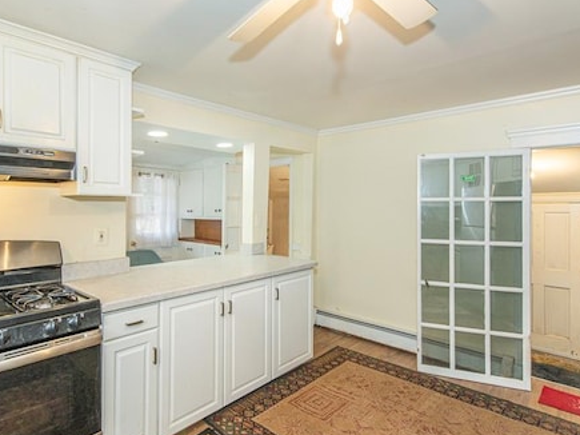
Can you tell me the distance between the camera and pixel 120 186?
2.11m

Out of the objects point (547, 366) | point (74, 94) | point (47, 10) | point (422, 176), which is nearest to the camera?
point (47, 10)

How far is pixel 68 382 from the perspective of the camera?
1.51m

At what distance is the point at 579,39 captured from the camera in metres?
1.94

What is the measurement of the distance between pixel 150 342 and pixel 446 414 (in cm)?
206

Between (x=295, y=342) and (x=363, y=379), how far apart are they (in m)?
0.63

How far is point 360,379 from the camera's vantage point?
2.90 m

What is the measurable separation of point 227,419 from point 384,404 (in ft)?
3.73

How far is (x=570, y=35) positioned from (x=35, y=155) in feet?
9.42

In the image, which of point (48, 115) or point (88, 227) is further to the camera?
point (88, 227)

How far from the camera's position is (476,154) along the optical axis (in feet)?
9.75

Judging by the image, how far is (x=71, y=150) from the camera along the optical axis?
189 centimetres

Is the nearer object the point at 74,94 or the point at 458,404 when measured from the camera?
the point at 74,94

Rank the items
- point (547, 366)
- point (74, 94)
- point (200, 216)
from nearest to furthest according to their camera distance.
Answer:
point (74, 94) → point (547, 366) → point (200, 216)

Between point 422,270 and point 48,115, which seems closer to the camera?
point 48,115

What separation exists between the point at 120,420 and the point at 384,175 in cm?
308

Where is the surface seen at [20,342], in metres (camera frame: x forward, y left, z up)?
(1.36, 1.13, -0.52)

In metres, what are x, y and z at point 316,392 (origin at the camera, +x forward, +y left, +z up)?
(2.65, -0.19, -1.34)

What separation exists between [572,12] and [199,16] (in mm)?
1753

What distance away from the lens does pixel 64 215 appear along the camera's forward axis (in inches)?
82.9

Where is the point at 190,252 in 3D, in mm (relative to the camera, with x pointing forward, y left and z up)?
(5849, 1754, -612)

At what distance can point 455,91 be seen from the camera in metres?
2.77

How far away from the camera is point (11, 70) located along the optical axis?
1.67m
